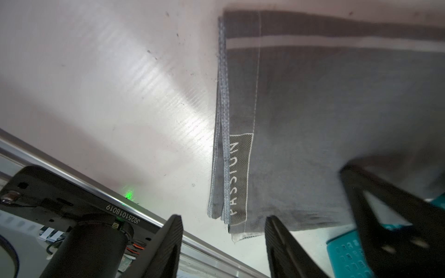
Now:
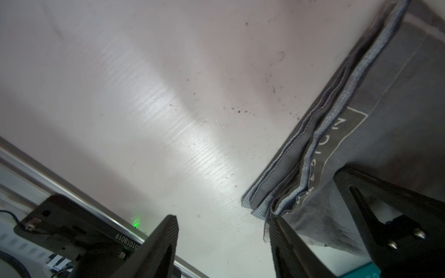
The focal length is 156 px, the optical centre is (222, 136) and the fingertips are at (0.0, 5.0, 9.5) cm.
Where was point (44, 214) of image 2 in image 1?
[21, 187]
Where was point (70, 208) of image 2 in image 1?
[51, 179]
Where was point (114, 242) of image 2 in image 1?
[105, 213]
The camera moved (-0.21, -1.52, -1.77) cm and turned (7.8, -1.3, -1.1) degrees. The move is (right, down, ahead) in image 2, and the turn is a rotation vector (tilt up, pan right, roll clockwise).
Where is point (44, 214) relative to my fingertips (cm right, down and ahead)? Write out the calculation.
Match in image 1: (21, 187)
Lens distortion: small
With the camera's turn undone = (21, 187) rotated by (-7.8, 1.3, 1.1) degrees = (19, 206)
Parallax in x = 19 - 44 = -25 px
Pixels from centre = 19 - 222 = -203 px
Depth = (focal length × move right - pixels from centre × move ahead) / parallax = (156 × (-0.21) - (-203) × (-1.77)) / (-25) = (-32.76 - 359.31) / (-25) = -392.07 / (-25) = 15.7 cm
Right of the camera ≈ -18.1 cm
Down from the camera ≈ 7.4 cm
From the fingertips = (right, down, depth) - fingertips = (-18.1, 7.4, 15.7) - (0.0, 5.0, 9.5) = (-18.1, 2.4, 6.2) cm
Between the fingers? no
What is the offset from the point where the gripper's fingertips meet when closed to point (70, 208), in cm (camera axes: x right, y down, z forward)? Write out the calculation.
Match in image 1: (51, 179)
Lens distortion: small
With the camera's turn undone = (51, 179) rotated by (-7.8, 1.3, 1.1) degrees = (50, 198)
Parallax in x = 50 - 70 = -20 px
Pixels from centre = 50 - 222 = -172 px
Depth = (focal length × move right - pixels from centre × move ahead) / parallax = (156 × (-0.21) - (-172) × (-1.77)) / (-20) = (-32.76 - 304.44) / (-20) = -337.2 / (-20) = 16.9 cm
Right of the camera ≈ -16.6 cm
Down from the camera ≈ 7.3 cm
From the fingertips = (right, down, depth) - fingertips = (-16.6, 7.3, 16.9) - (0.0, 5.0, 9.5) = (-16.6, 2.3, 7.4) cm
Between the fingers? no
